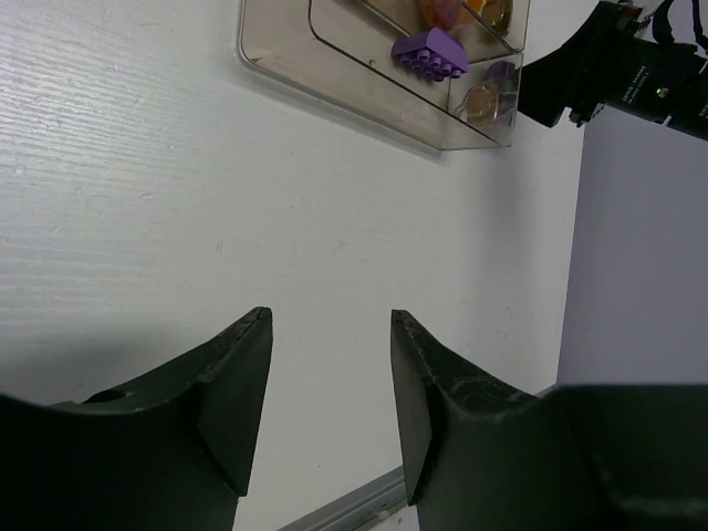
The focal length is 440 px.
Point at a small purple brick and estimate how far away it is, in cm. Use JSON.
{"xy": [422, 52], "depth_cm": 32.9}
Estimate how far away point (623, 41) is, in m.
0.339
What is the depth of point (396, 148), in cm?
35.9
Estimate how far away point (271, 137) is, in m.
0.270
